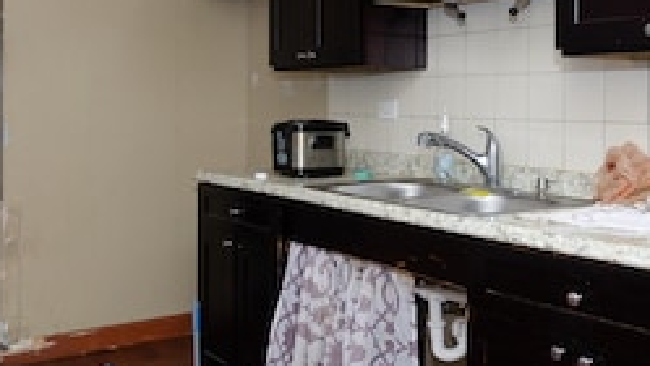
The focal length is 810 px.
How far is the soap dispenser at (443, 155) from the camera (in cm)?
307.4
